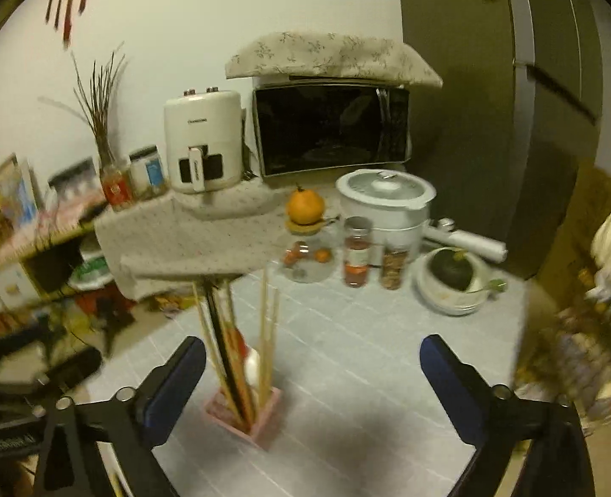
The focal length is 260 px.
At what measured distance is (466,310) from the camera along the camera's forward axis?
0.446m

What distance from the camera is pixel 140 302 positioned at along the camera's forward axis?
929mm

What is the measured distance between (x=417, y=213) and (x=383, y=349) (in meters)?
0.297

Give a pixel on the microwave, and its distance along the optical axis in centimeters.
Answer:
(332, 131), 66.0 centimeters

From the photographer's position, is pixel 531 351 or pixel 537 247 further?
pixel 537 247

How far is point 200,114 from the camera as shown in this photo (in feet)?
1.960

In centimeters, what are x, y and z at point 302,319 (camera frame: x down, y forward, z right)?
(14.0, 50.7, -0.7)

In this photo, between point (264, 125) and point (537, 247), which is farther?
point (537, 247)

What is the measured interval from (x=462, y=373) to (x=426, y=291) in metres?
0.461

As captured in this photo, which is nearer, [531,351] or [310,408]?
[310,408]

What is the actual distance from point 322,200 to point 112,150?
2.867ft

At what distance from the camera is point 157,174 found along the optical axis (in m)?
0.674

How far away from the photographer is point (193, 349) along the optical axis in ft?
0.310

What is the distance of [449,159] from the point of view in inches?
30.06

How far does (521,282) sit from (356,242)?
48.7 centimetres

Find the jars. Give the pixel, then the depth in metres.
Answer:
[357, 251], 0.521 metres

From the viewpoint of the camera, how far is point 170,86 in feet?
2.396

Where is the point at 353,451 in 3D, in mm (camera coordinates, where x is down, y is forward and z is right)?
(288, 285, 67)

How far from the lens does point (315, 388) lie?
37.9cm
